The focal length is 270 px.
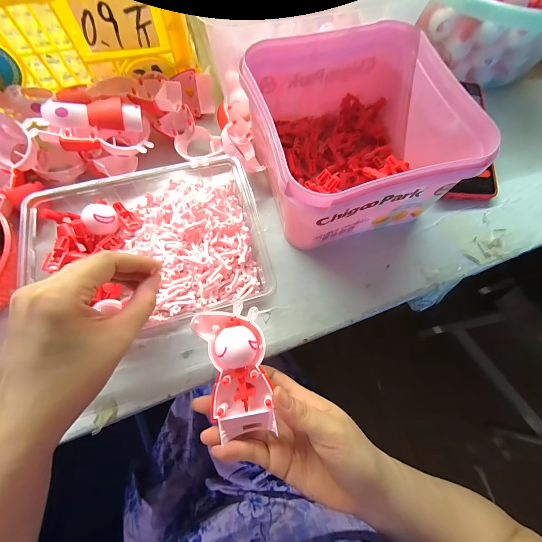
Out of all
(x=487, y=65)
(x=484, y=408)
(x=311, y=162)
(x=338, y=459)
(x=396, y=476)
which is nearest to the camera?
(x=338, y=459)

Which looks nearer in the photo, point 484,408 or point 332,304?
point 332,304

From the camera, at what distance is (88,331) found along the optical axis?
169mm

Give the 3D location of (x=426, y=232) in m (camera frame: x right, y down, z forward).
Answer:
(0.187, -0.046, 0.319)

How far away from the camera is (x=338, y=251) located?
1.024 ft

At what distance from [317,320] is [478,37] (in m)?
0.419

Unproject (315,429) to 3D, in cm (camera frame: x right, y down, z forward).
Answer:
(3.3, 11.8, 19.8)

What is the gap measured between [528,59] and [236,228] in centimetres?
46.0

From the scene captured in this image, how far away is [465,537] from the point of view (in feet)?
0.796

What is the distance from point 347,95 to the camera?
1.113ft

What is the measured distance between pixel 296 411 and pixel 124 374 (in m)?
0.169

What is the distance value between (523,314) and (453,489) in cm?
55.6

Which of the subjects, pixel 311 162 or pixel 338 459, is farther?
pixel 311 162

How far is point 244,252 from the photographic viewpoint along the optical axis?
0.277 m

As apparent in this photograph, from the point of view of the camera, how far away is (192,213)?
0.269m

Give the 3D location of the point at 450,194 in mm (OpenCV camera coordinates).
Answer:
(218, -93, 322)

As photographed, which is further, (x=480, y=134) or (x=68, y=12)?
(x=68, y=12)

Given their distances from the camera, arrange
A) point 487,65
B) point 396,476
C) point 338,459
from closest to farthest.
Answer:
point 338,459
point 396,476
point 487,65

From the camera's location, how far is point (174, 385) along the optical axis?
25.1 centimetres

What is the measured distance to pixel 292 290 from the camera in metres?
0.293

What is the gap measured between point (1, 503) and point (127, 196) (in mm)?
289

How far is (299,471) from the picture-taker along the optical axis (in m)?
0.217

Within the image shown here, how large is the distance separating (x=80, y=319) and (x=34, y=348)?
0.084 feet
